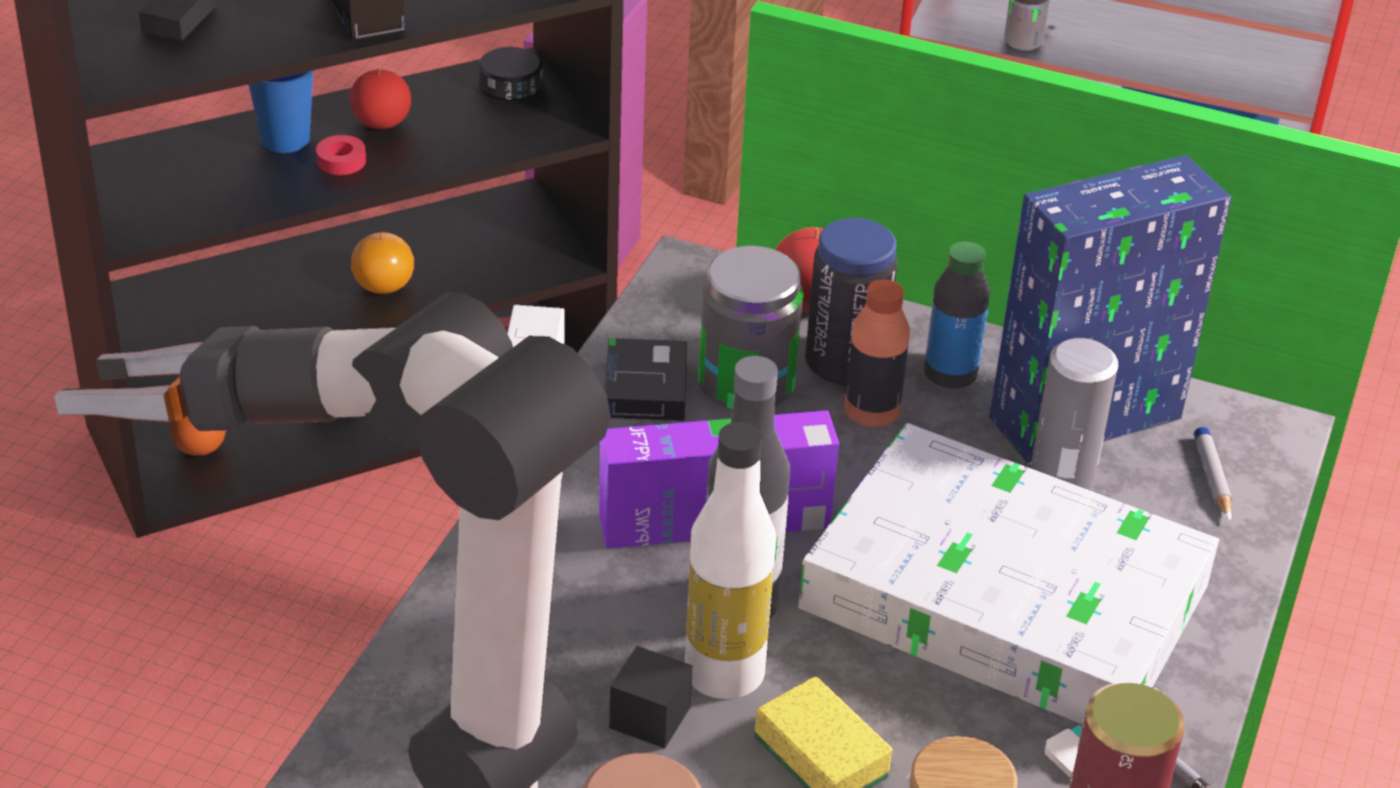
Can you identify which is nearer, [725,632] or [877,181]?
[725,632]

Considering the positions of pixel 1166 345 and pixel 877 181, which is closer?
pixel 1166 345

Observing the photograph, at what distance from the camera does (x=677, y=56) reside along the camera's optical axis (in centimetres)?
403.6

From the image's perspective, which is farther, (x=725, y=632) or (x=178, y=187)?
(x=178, y=187)

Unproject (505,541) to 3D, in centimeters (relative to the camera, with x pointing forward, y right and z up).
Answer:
(132.2, -11.0, -8.4)

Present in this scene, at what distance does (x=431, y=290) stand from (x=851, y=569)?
57.72 inches

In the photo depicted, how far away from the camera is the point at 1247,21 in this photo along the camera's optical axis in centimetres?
360.5

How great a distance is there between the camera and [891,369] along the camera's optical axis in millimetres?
1931

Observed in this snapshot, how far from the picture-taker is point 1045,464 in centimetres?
188.7

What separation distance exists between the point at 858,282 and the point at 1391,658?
1.368 meters

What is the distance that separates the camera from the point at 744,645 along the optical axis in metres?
1.691

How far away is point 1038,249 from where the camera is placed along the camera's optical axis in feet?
6.020

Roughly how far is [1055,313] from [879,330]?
0.151 m

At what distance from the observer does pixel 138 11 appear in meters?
2.812

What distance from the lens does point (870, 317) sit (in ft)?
6.268

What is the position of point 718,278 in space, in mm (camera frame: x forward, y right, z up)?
(1918, 15, 95)

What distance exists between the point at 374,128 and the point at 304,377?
60.89 inches
